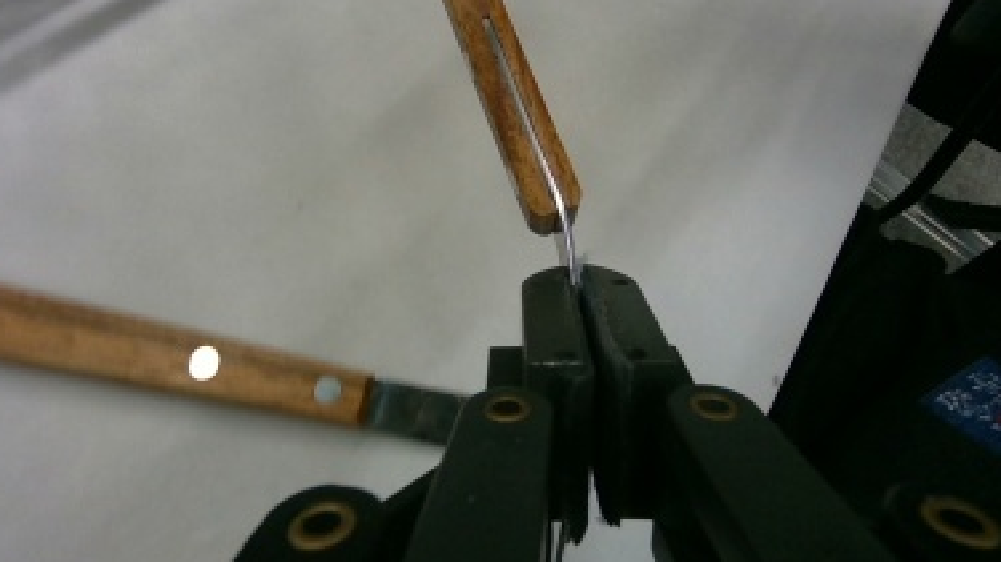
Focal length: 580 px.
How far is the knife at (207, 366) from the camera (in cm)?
12.4
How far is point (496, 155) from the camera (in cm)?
18.1
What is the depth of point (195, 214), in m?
0.150
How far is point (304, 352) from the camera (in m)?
0.145
